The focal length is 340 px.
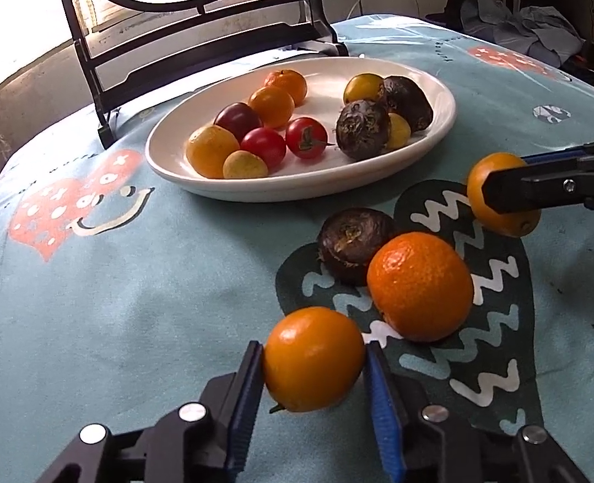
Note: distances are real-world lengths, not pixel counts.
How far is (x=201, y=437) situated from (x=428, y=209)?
0.565 ft

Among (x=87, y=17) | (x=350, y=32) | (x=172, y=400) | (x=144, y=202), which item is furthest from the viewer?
(x=87, y=17)

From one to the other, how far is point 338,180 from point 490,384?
0.12 m

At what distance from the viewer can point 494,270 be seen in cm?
15.7

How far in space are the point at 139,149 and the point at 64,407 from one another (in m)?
0.26

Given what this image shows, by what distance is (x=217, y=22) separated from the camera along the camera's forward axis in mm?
901

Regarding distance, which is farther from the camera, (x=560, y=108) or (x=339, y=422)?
(x=560, y=108)

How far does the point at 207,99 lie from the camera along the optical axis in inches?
12.79

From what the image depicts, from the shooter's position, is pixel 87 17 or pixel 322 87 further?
pixel 87 17

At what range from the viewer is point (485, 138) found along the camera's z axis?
240 mm

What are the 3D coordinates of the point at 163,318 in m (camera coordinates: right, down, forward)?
(-0.069, 0.039, 0.162)

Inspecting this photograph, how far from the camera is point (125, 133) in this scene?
361 millimetres

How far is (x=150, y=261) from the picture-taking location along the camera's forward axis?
0.19 m

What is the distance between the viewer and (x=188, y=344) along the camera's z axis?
15.1 centimetres

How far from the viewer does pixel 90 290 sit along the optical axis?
0.601 feet

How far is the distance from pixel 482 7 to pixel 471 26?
0.318ft

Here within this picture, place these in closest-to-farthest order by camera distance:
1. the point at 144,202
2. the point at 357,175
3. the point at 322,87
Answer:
the point at 357,175 → the point at 144,202 → the point at 322,87

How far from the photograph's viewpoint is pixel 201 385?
0.14 metres

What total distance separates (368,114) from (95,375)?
21.9 centimetres

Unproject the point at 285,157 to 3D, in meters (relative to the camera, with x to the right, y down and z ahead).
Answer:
(-0.008, -0.061, 0.242)

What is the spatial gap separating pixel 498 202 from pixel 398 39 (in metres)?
0.48

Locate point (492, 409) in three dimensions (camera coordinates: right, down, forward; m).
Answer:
(0.079, 0.067, 0.107)

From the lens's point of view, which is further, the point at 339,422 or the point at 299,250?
the point at 299,250
